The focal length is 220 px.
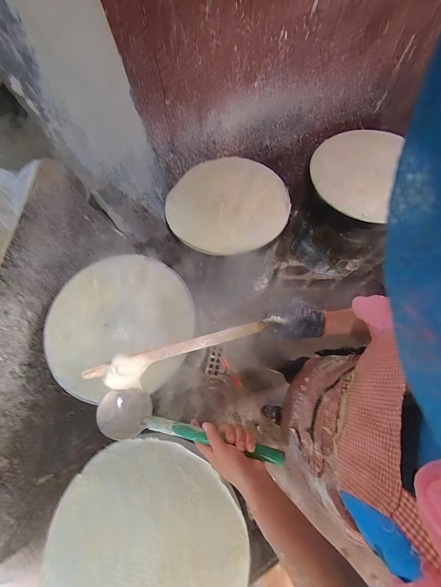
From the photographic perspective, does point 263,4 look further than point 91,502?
Yes

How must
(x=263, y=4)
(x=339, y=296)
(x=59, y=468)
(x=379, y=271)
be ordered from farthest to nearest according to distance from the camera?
(x=339, y=296) → (x=379, y=271) → (x=59, y=468) → (x=263, y=4)

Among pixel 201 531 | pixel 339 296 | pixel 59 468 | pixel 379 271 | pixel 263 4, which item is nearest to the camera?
pixel 201 531

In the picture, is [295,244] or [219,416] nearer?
[295,244]

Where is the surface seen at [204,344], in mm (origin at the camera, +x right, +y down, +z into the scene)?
(-32, 104, 458)

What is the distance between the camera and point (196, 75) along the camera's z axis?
0.76m

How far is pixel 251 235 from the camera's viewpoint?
2.190ft

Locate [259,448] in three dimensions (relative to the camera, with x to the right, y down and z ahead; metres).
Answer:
(0.062, 0.245, 0.353)

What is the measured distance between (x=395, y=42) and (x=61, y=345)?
1.50m

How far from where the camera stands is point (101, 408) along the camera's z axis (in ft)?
1.35

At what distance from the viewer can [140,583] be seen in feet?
1.33

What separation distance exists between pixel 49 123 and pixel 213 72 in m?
0.58

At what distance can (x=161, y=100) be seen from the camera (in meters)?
0.79

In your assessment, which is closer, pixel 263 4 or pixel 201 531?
pixel 201 531

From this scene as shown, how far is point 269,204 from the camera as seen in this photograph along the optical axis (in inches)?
27.76

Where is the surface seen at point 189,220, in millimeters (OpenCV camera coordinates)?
(-97, -227, 695)

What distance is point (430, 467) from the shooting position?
0.15 meters

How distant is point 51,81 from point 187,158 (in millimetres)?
501

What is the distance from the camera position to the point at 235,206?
693 millimetres

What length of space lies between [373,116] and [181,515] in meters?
1.72

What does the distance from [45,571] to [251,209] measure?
938mm

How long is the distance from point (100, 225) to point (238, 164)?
27.68 inches

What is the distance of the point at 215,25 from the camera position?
0.67 meters
